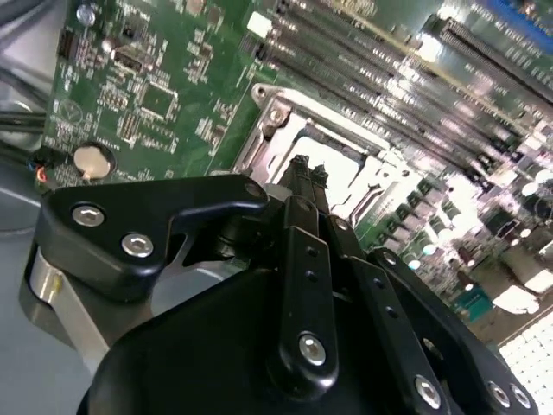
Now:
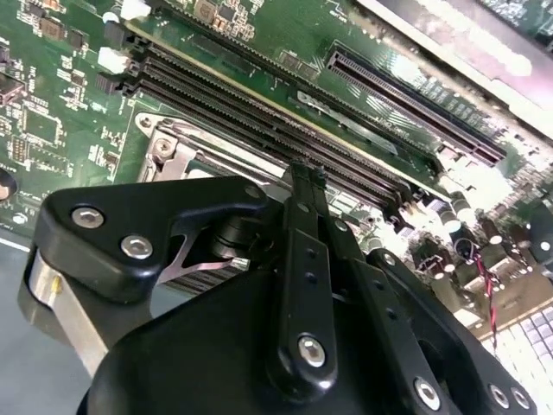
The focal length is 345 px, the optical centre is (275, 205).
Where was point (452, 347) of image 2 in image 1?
on the gripper
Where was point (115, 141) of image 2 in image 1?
[226, 113]
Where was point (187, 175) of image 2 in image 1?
[292, 145]
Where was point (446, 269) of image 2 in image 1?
[522, 234]
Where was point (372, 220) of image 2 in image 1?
[452, 190]
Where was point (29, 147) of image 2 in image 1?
[140, 122]
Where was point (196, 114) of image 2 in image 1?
[310, 83]
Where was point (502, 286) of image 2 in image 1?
out of view
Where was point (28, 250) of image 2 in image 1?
hidden
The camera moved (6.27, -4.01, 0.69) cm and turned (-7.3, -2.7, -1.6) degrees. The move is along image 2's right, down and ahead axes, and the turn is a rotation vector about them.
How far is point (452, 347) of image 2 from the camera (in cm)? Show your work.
In image 1: it moves with the camera, so can't triangulate
Estimated depth ≈ 8.9 cm
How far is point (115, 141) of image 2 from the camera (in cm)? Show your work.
In image 1: (226, 113)
Lens distortion: small
With the camera's turn undone = (226, 113) rotated by (7.3, 2.7, 1.6) degrees = (244, 63)
Parallax in x = 244 - 115 = 129 px
Pixels from centre = 244 - 275 = -31 px
Depth = (focal length × move right - pixels from centre × move ahead) / parallax = (345 × 6.27 - (-31) × 0.69) / 129 = (2163.15 - (-21.39)) / 129 = 2184.54 / 129 = 16.9 cm
